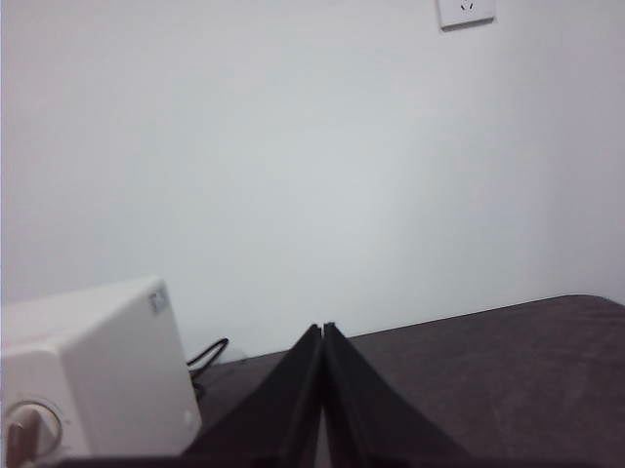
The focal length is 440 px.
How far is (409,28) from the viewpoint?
0.68 metres

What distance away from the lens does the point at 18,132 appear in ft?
2.28

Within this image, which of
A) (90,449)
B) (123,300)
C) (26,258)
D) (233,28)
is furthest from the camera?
(26,258)

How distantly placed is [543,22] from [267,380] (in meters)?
0.77

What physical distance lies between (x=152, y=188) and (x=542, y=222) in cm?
63.6

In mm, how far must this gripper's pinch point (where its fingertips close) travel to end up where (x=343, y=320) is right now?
639

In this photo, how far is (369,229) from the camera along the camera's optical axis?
2.378 ft

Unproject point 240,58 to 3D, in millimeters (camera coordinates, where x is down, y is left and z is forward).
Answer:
(-269, 123, 682)

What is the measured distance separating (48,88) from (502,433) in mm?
775

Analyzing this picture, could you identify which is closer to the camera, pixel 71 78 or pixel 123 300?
pixel 123 300

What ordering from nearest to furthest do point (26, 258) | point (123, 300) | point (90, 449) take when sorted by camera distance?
point (90, 449) < point (123, 300) < point (26, 258)

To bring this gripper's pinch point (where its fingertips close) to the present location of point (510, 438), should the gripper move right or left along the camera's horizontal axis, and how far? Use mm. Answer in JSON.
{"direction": "right", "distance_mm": 180}

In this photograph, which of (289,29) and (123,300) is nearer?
(123,300)

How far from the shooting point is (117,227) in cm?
72.0

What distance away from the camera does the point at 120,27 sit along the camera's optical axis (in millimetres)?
673

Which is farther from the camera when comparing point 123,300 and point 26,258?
point 26,258

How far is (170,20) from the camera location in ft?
2.21

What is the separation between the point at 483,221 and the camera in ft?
2.38

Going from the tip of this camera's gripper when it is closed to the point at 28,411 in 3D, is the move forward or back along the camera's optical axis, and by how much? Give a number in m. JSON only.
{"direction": "forward", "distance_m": 0.159}

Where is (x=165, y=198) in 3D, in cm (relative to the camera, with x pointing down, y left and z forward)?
(-5.6, 25.0, 71.3)

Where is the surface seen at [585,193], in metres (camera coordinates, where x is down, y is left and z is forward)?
(-0.064, -0.431, 0.720)

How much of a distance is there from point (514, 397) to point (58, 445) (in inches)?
17.19

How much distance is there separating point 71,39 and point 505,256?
2.519ft

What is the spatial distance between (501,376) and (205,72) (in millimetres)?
599

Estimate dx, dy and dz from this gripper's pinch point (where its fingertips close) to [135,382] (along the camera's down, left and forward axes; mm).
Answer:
(95, 155, 244)

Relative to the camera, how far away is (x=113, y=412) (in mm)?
327

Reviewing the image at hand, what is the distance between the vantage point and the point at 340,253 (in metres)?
0.73
